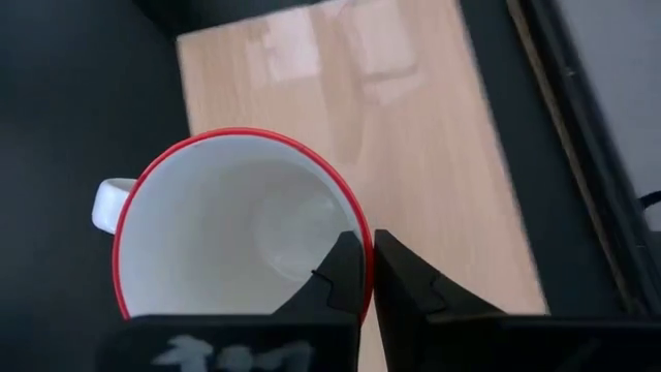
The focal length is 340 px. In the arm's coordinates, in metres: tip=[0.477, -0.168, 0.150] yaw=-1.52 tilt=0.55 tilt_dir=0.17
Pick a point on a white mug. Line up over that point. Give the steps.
White mug: at (230, 217)
Spot straight below the gripper: (360, 249)
Error right in the image ≈ -0.054 m
Error up in the image ≈ 0.011 m
Image right, in the arm's axes = (cos(yaw), sin(yaw)) = (cos(-1.52), sin(-1.52)) = (0.051, -0.999)
Image up, in the arm's axes = (-sin(yaw), cos(yaw)) = (0.999, 0.051)
Move = error right × image right + error up × image up = -0.054 × (0.051, -0.999) + 0.011 × (0.999, 0.051) = (0.008, 0.055) m
Goal = tip + move = (0.477, -0.168) + (0.008, 0.055) = (0.485, -0.113) m
Length of the move = √(0.008² + 0.055²) = 0.056 m
Already lined up (within 0.02 m)? 0.056 ≥ 0.02, so no
